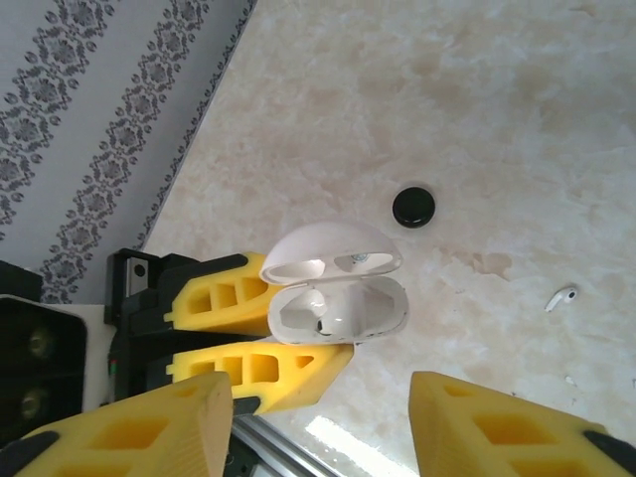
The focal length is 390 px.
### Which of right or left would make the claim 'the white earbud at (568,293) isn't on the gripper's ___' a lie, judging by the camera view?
right

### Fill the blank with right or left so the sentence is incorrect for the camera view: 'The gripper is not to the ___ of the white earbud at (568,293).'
left

